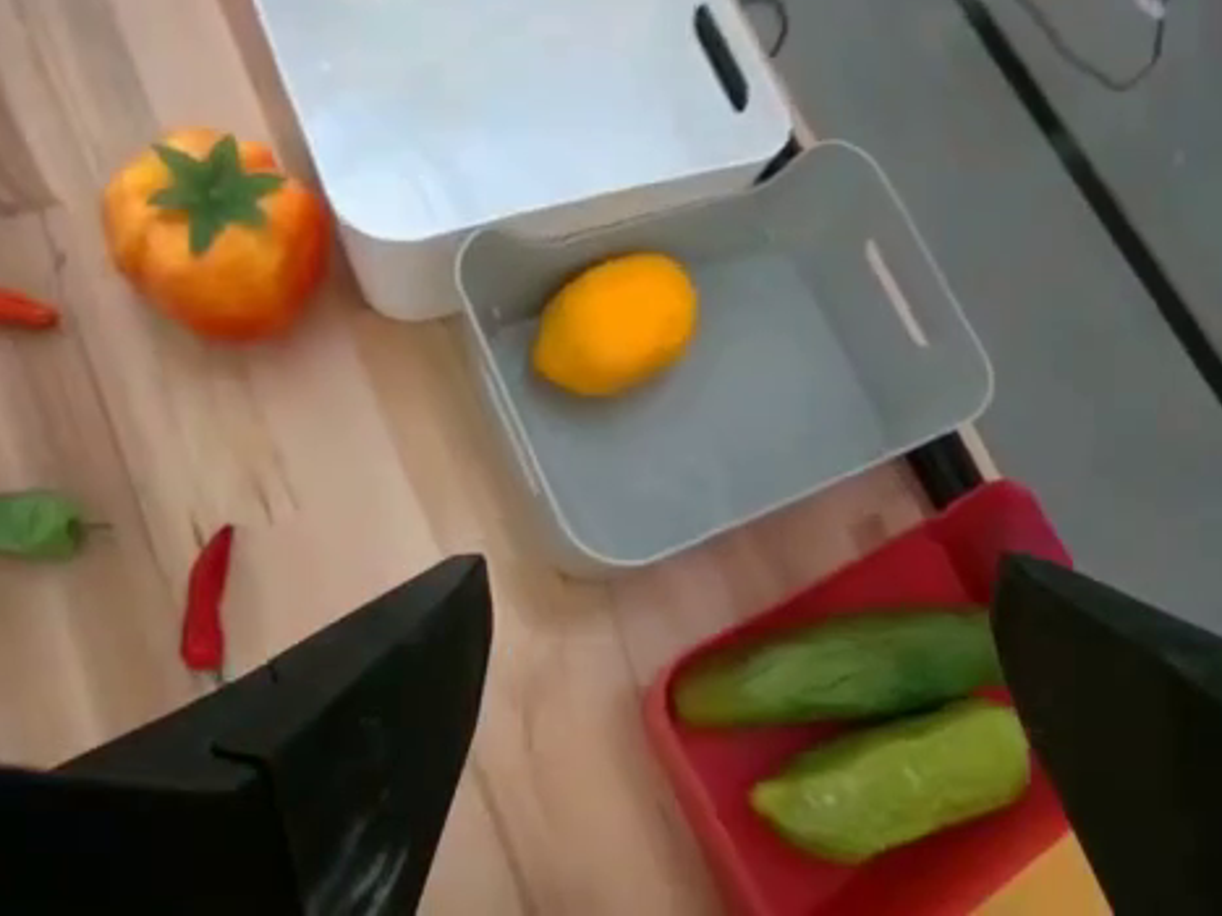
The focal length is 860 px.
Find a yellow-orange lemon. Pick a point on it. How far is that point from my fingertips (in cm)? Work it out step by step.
Where the fingertips would meet: at (746, 596), depth ≈ 10.9 cm
Yellow-orange lemon: at (611, 323), depth ≈ 35.1 cm
Forward = object depth − fingertip depth = 35.1 − 10.9 = 24.2 cm
Right of the fingertips ≈ -3.2 cm
Down from the fingertips ≈ -7.1 cm
Total distance = √(forward² + right² + down²) = √(24.2² + (-3.2)² + (-7.1)²) = 25.4 cm
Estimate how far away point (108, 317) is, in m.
0.348
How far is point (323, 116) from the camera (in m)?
0.397
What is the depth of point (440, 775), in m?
0.089
